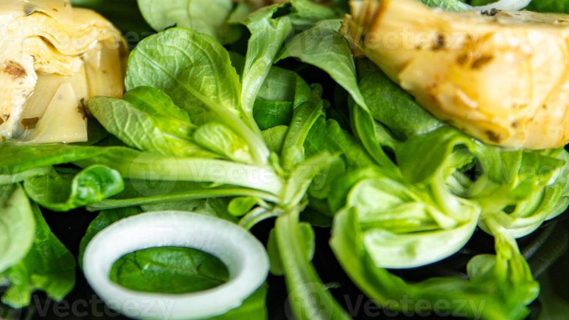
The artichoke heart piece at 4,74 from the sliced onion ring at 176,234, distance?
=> roughly 3.9 cm
